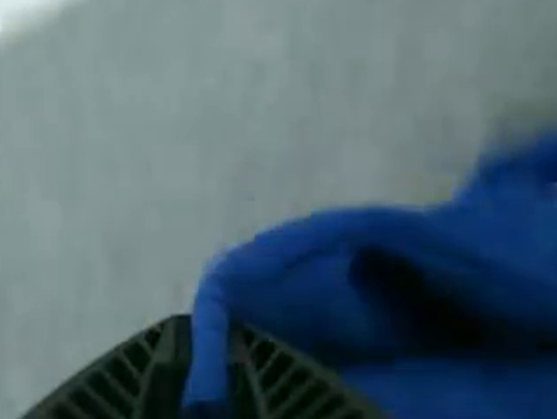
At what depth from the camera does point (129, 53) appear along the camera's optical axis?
460 millimetres

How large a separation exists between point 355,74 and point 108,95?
148mm

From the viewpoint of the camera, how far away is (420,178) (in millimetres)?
368

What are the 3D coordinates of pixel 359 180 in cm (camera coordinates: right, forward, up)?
(3.9, 38.0, 1.4)

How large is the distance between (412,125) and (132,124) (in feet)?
0.520

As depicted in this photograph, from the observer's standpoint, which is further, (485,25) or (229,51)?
(229,51)

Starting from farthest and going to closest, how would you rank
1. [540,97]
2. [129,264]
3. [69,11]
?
[69,11] → [129,264] → [540,97]

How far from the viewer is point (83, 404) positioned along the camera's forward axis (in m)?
0.107

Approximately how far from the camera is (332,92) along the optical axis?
401 mm

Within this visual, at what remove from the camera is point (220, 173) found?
16.12 inches

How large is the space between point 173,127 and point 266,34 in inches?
2.81

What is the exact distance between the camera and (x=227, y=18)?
44.1 cm

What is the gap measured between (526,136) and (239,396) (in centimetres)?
27.2

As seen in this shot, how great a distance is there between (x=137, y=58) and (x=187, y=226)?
114 millimetres

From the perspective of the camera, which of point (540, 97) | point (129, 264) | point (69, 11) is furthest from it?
point (69, 11)

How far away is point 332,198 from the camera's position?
381mm

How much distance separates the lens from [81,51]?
18.68 inches

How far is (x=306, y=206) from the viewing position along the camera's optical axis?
0.385 meters

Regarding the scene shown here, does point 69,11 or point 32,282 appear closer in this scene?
point 32,282

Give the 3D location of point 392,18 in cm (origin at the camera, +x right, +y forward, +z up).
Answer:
(5.8, 40.3, 9.7)

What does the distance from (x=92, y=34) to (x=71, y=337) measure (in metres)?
0.184

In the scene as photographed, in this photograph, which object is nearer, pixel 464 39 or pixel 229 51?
pixel 464 39

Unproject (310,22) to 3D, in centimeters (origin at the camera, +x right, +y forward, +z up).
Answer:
(1.7, 42.0, 9.9)
